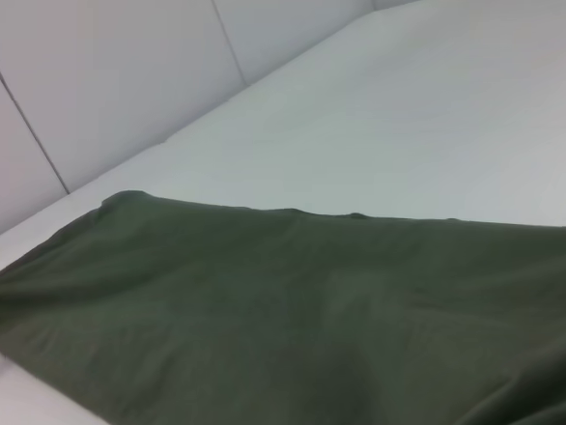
(1) Next: the surface at (x=97, y=78) or the shirt at (x=293, y=315), which is closer to the camera?
Solution: The shirt at (x=293, y=315).
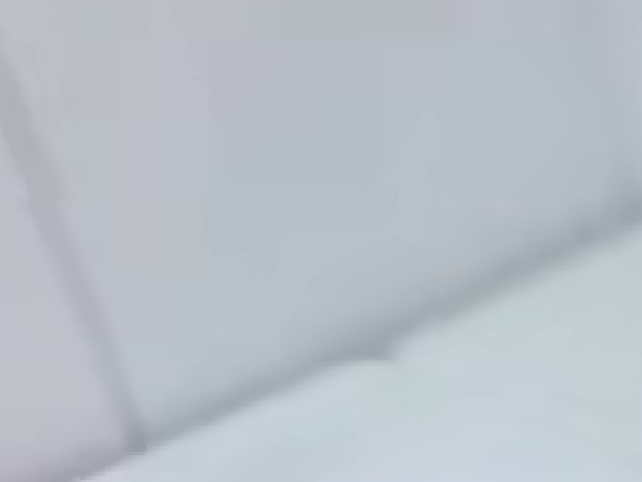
(2) Next: the surface at (x=608, y=58) or the surface at (x=96, y=253), which is closer to the camera?
Solution: The surface at (x=96, y=253).
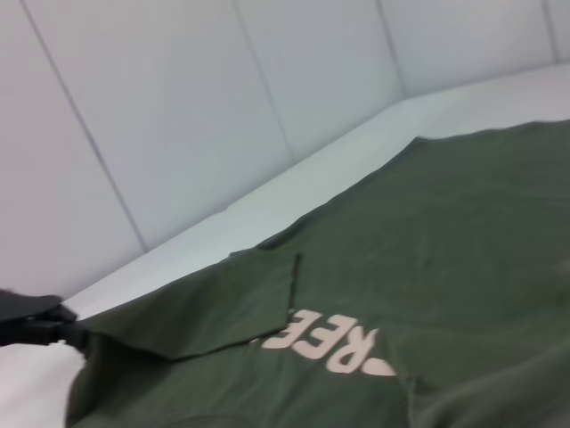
(3) Next: the shirt at (x=444, y=259) or the surface at (x=204, y=136), which is closer to the camera?
Solution: The shirt at (x=444, y=259).
